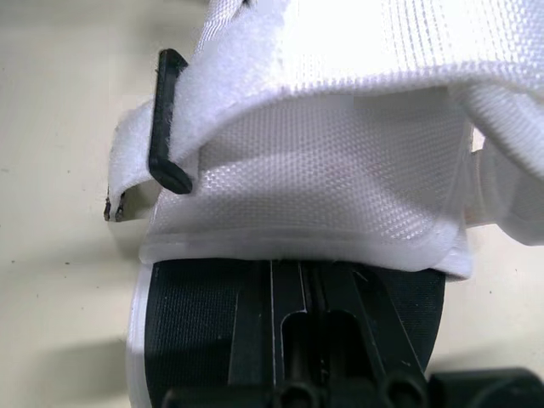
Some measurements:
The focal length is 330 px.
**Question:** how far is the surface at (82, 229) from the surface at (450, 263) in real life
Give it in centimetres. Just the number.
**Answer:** 13.0

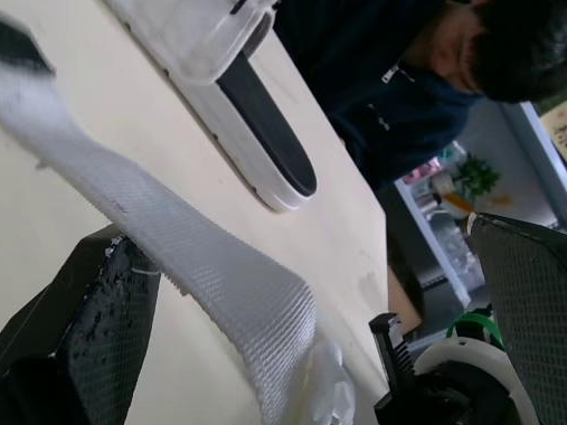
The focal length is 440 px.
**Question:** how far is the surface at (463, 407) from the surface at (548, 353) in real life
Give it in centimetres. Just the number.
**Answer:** 13.8

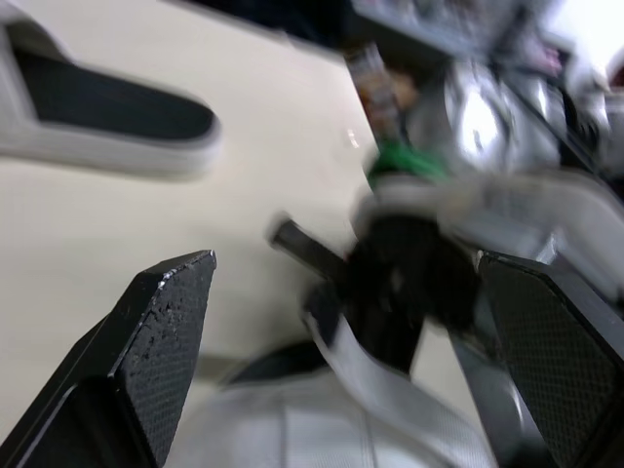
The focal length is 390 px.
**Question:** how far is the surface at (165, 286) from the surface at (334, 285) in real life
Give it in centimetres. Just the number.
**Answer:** 10.9

